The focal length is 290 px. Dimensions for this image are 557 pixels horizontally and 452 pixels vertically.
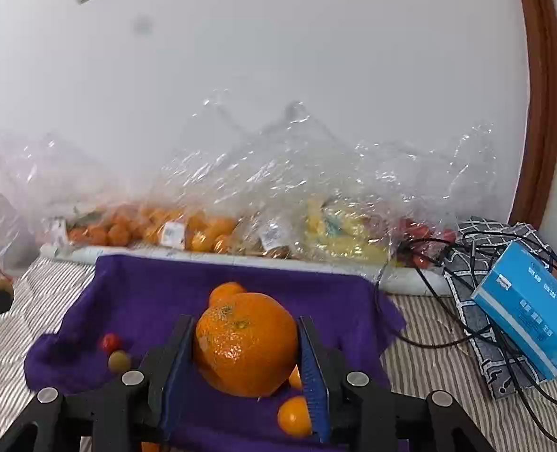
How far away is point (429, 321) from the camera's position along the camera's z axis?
301 millimetres

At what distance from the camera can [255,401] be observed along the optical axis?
0.222 metres

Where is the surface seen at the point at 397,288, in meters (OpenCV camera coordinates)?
(0.147, 0.073, 0.332)

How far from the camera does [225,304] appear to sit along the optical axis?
10.7 cm

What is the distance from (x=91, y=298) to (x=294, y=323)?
306 mm

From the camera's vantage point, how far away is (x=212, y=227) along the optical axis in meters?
0.427

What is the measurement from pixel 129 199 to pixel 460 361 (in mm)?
567

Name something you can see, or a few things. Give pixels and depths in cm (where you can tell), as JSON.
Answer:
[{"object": "blue box", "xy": [533, 306]}, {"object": "small red fruit", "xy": [111, 342], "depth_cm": 25.4}, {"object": "towel", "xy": [145, 292], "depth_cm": 34.2}]

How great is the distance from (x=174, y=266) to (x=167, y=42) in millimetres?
357

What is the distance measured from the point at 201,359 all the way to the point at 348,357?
0.630ft

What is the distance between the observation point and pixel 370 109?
1.354ft

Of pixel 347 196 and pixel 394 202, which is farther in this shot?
pixel 347 196

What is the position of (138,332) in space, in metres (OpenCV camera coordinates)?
(-0.159, 0.122, 0.290)

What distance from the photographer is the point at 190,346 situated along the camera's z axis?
9.6cm

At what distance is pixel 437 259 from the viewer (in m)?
0.331

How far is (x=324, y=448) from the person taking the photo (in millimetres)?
162

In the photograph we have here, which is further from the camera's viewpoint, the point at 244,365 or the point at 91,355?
the point at 91,355

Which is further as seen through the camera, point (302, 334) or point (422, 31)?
point (422, 31)
